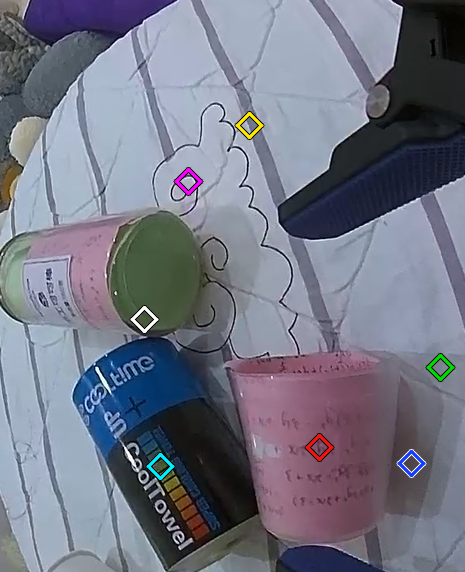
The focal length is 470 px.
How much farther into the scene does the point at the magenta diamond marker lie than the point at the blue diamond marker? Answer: Around 3.5 inches, I think.
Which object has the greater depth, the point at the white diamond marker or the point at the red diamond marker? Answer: Looks like the point at the white diamond marker.
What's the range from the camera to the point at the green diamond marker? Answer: About 7.0 inches.
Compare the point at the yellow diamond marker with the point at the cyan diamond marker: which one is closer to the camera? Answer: The point at the cyan diamond marker is closer to the camera.
